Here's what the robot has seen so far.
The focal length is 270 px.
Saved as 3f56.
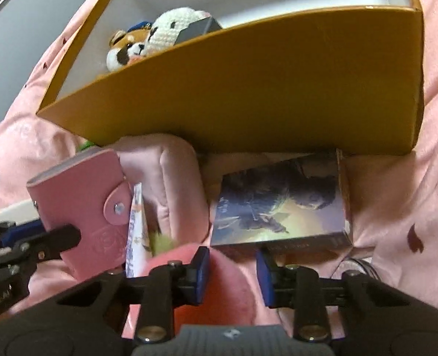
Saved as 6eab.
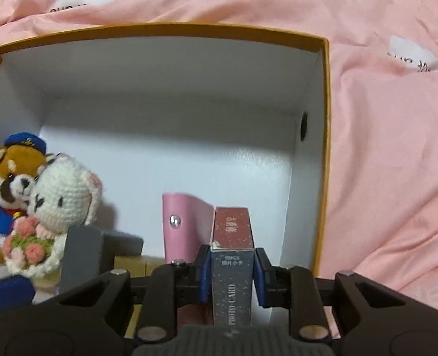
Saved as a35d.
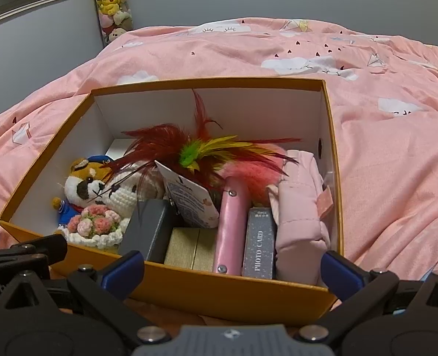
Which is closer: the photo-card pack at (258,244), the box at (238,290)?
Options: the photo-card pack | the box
the box
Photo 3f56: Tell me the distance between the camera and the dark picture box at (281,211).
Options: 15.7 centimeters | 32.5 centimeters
15.7 centimeters
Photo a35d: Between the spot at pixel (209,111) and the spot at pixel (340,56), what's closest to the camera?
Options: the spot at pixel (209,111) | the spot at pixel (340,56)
the spot at pixel (209,111)
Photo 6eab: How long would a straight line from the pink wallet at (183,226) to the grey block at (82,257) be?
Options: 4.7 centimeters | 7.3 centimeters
7.3 centimeters
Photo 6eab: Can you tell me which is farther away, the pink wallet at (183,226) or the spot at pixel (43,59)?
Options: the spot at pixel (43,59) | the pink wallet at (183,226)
the spot at pixel (43,59)
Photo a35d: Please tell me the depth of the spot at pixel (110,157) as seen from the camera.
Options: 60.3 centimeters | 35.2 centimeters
35.2 centimeters
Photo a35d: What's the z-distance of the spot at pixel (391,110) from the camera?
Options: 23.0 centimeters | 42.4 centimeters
42.4 centimeters
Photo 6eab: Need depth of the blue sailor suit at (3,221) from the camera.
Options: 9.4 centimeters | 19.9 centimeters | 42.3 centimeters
19.9 centimeters
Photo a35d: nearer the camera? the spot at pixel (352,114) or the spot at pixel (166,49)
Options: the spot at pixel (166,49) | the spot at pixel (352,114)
the spot at pixel (352,114)
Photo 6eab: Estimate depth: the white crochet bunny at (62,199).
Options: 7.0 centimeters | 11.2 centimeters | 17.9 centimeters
17.9 centimeters
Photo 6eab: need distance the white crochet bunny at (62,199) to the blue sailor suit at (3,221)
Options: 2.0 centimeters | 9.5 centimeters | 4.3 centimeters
9.5 centimeters
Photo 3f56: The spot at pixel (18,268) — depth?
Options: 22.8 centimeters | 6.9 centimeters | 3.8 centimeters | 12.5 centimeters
12.5 centimeters
